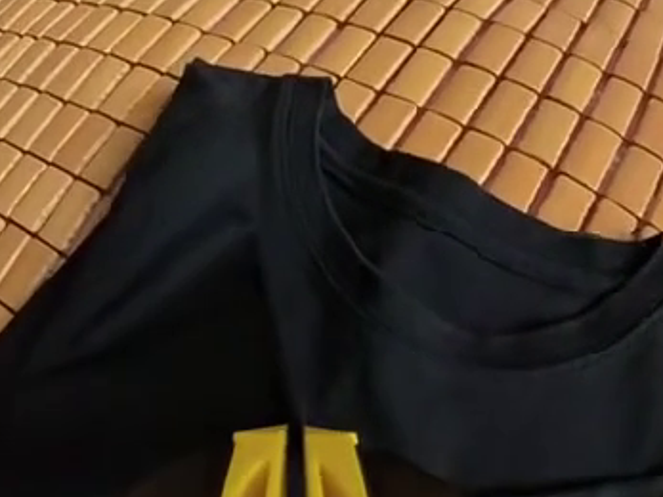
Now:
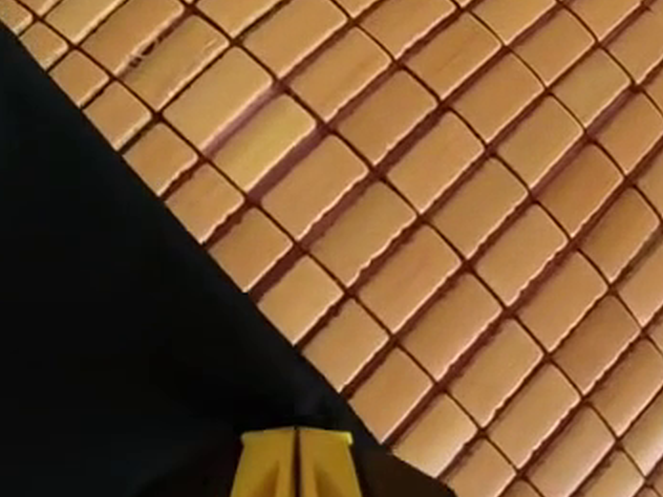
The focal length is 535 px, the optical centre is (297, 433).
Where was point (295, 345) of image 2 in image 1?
out of view
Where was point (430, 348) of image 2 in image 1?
out of view
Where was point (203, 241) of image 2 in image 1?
out of view
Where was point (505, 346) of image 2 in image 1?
out of view
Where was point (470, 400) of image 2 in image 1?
out of view
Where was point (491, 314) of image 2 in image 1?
out of view
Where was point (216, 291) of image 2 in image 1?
out of view
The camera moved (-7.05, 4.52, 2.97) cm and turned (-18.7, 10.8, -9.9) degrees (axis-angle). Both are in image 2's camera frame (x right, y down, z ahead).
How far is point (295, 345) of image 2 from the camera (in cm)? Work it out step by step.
In image 1: out of view, so can't triangulate
Depth ≈ 17.9 cm
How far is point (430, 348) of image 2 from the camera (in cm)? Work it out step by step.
In image 1: out of view, so can't triangulate
Depth ≈ 18.0 cm
